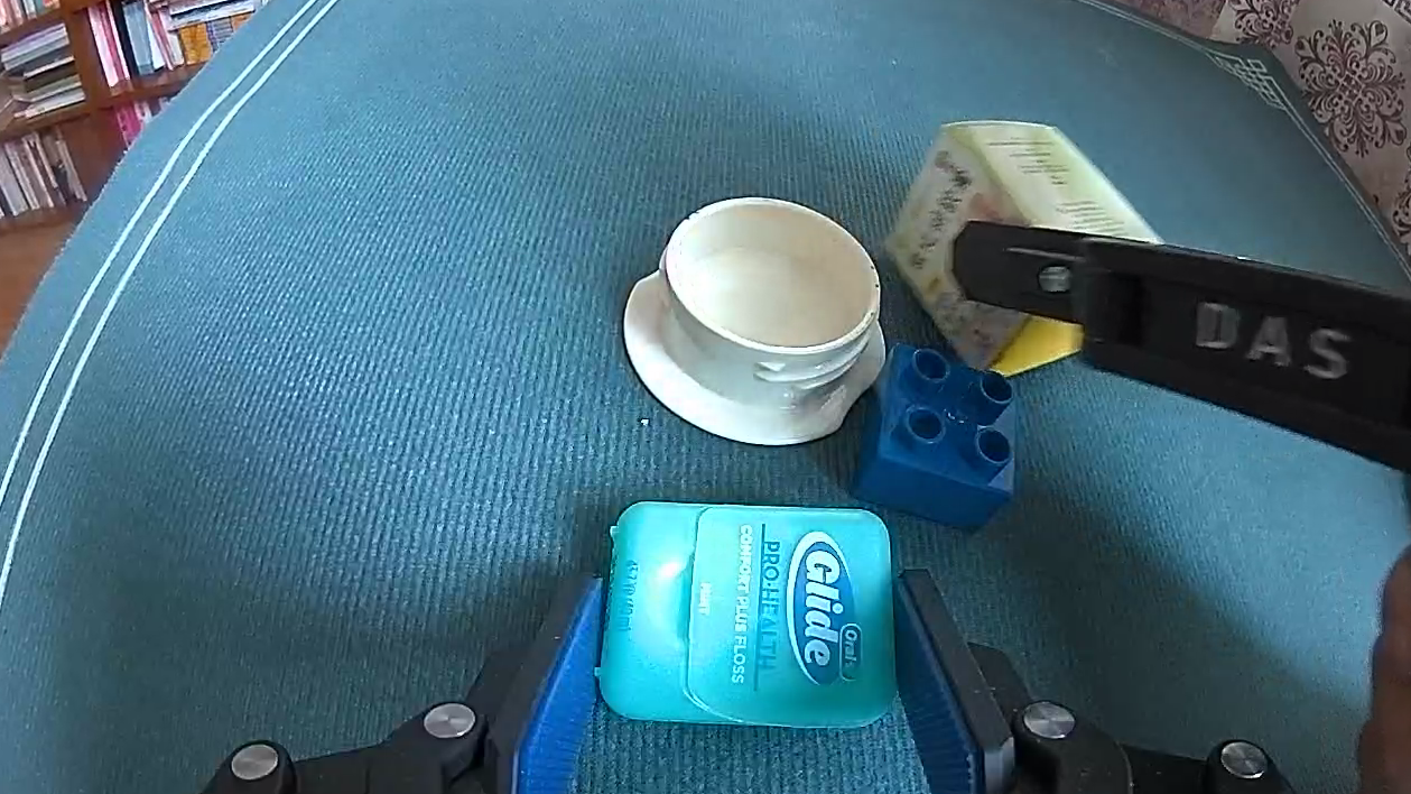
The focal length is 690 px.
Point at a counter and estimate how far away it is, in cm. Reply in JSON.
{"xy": [306, 292], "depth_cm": 15.3}
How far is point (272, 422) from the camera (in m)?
0.13
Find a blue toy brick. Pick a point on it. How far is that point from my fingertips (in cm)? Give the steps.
Where the fingertips would meet: pixel (740, 589), depth ≈ 13.1 cm
Blue toy brick: pixel (939, 437), depth ≈ 13.3 cm
Ahead = object depth − fingertip depth = 13.3 − 13.1 = 0.2 cm
Right of the fingertips ≈ 4.0 cm
Down from the fingertips ≈ -2.9 cm
Straight-line distance = √(ahead² + right² + down²) = √(0.2² + 4.0² + (-2.9)²) = 4.9 cm
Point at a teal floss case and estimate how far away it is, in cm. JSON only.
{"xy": [749, 617], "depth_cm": 10.8}
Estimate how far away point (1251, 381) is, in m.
0.07
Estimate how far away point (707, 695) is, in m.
0.10
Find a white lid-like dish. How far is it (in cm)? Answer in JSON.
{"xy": [766, 325], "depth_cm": 14.4}
